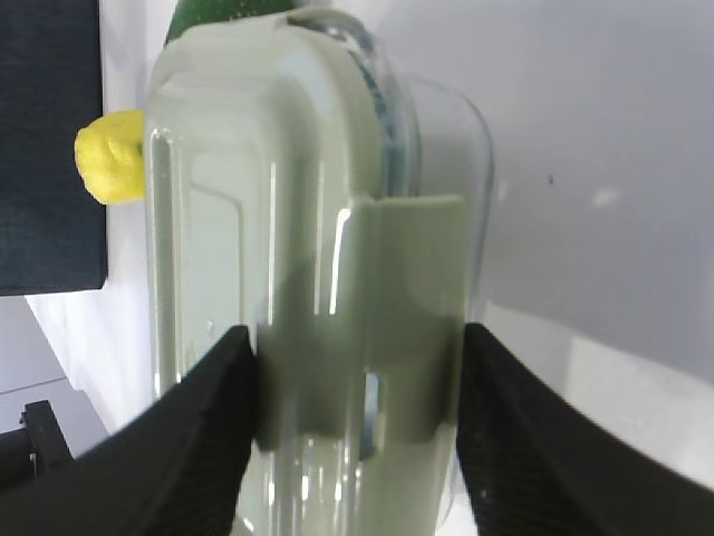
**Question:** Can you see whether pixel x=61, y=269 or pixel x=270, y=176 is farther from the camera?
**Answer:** pixel x=61, y=269

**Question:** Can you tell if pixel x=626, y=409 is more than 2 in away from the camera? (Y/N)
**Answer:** Y

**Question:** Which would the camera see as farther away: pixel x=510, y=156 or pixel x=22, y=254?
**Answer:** pixel x=22, y=254

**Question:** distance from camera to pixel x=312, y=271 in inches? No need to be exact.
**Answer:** approx. 4 in

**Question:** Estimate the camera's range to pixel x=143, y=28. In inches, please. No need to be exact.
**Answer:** approx. 12 in

